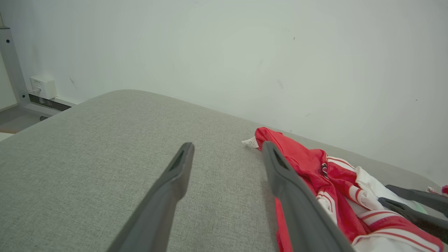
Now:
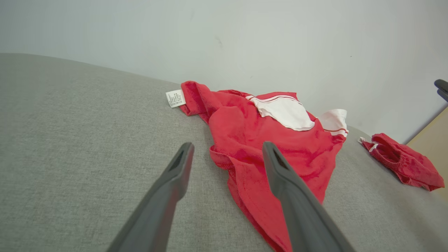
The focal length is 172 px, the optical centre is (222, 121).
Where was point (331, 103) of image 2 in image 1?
[396, 146]
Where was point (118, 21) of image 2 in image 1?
[201, 66]
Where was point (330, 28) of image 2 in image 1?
[393, 72]
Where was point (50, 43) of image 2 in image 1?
[149, 79]
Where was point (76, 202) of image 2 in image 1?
[201, 203]
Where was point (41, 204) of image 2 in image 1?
[182, 200]
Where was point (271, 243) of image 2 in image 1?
out of view
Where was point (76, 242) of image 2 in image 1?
[205, 230]
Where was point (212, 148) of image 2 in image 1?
hidden
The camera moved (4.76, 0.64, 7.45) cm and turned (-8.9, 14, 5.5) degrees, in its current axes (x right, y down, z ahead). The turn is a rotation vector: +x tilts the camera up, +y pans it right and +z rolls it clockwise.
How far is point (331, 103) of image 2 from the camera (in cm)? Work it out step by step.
Match in image 1: (396, 146)
Lens distortion: too large to triangulate
Depth by eye ≈ 76.0 cm
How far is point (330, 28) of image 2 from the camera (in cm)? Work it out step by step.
Match in image 1: (393, 72)
Lens distortion: too large to triangulate
Depth by eye ≈ 57.8 cm
